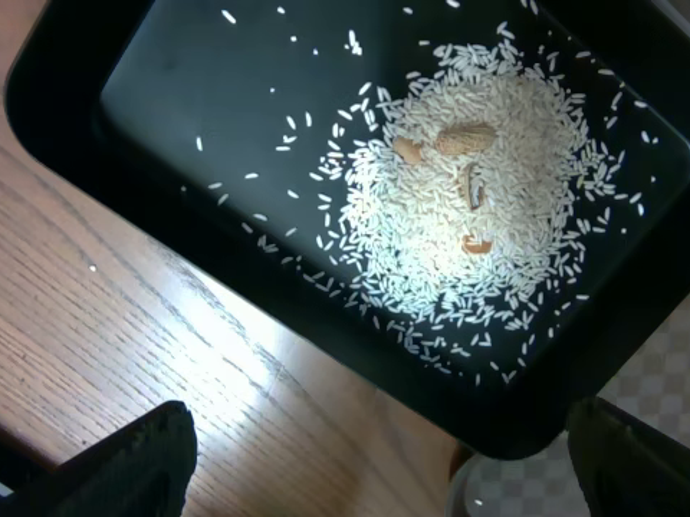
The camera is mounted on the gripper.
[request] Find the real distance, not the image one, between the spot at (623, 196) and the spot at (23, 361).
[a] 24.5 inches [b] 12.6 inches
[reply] [b]
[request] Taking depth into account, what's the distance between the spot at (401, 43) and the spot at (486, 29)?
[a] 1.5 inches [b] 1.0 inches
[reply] [a]
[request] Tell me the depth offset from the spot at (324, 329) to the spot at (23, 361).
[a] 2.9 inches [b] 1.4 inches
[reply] [b]
